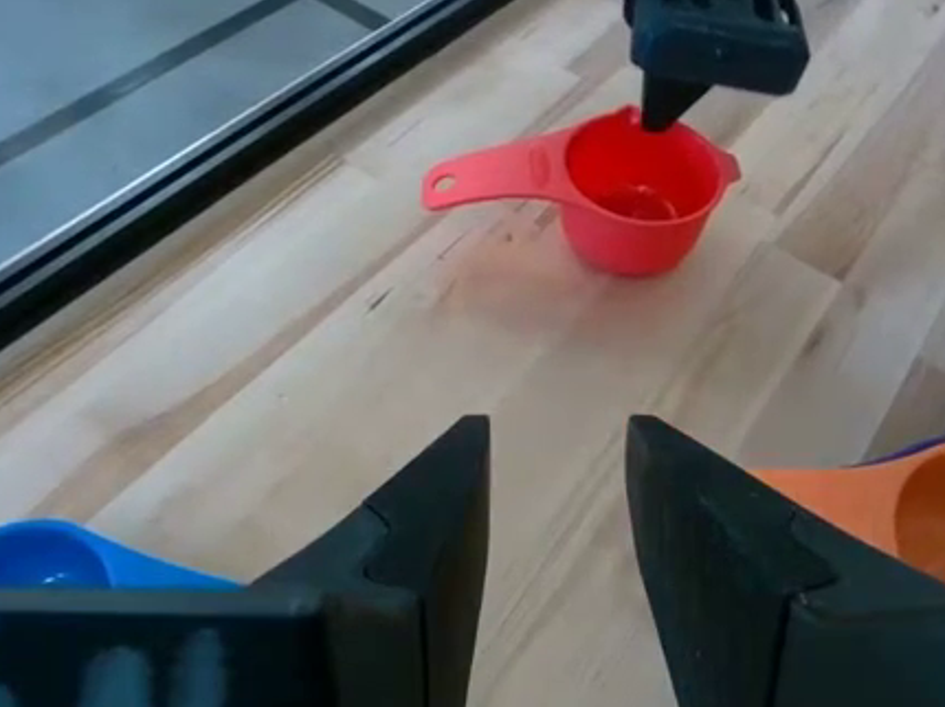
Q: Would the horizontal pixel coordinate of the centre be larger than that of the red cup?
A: no
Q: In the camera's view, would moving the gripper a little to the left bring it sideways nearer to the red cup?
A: no
